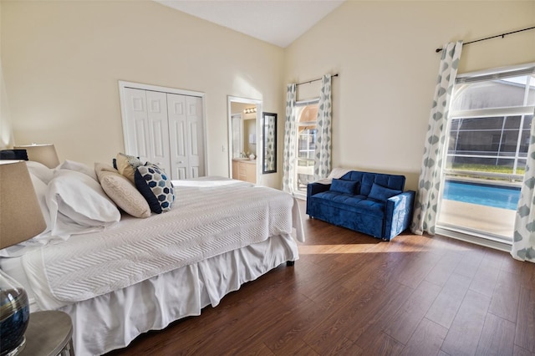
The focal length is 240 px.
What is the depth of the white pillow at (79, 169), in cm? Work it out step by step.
Edge pixels: (57, 167), (97, 178)
Physical span ≈ 35.5 cm
Span in pixels = √((97 - 57)² + (178 - 167)²) = 41 px
Depth = focal length × physical span / span in pixels = 240 × 35.5 / 41 = 207.8 cm
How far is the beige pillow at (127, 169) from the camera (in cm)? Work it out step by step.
Edge pixels: (118, 153), (141, 165)
Physical span ≈ 21.7 cm
Span in pixels = √((141 - 118)² + (165 - 153)²) = 26 px
Depth = focal length × physical span / span in pixels = 240 × 21.7 / 26 = 200.3 cm
